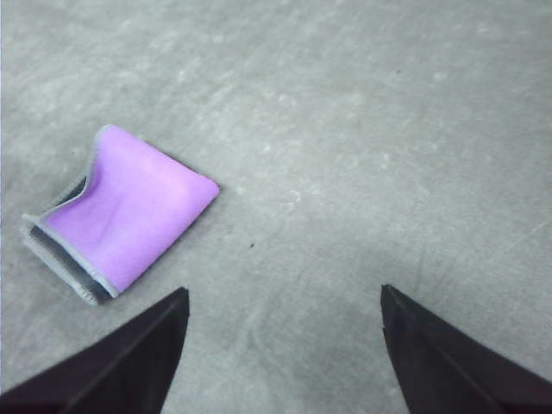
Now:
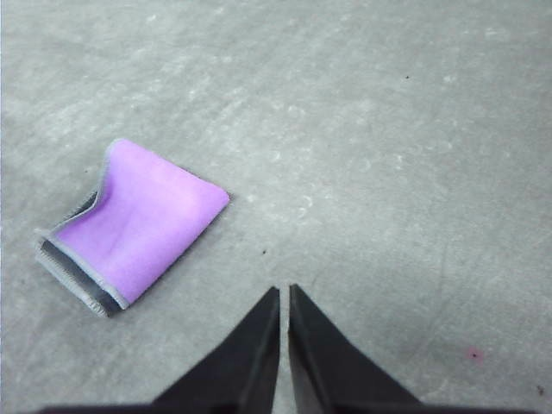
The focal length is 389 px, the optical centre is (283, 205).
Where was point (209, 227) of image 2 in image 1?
[198, 218]
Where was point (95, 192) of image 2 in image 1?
[84, 178]
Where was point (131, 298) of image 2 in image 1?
[122, 288]
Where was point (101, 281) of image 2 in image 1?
[92, 271]
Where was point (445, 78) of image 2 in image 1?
[435, 76]
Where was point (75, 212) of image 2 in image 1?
[64, 198]
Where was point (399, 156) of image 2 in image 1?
[386, 155]
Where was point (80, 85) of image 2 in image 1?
[64, 58]
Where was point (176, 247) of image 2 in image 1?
[166, 239]
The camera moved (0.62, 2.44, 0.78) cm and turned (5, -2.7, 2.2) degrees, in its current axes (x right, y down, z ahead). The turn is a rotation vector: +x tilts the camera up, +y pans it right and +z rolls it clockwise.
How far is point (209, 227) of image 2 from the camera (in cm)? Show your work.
In image 1: (198, 218)
Lens distortion: small
Without the rotation = (198, 218) rotated by (-5, 2.7, -2.2) degrees = (218, 255)
Disparity in y = 255 - 227 = 28 px
Pixels from centre = 255 - 205 = 50 px
Depth = (focal length * move down - pixels from centre * move ahead) / disparity = (389 * 2.44 - 50 * 0.78) / 28 = (949.16 - 39) / 28 = 910.16 / 28 = 32.5 cm
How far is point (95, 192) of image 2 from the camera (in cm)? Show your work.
In image 1: (84, 178)
Lens distortion: small
Without the rotation = (84, 178) rotated by (-5, 2.7, -2.2) degrees = (107, 219)
Disparity in y = 219 - 192 = 27 px
Pixels from centre = 219 - 205 = 14 px
Depth = (focal length * move down - pixels from centre * move ahead) / disparity = (389 * 2.44 - 14 * 0.78) / 27 = (949.16 - 10.92) / 27 = 938.24 / 27 = 34.7 cm
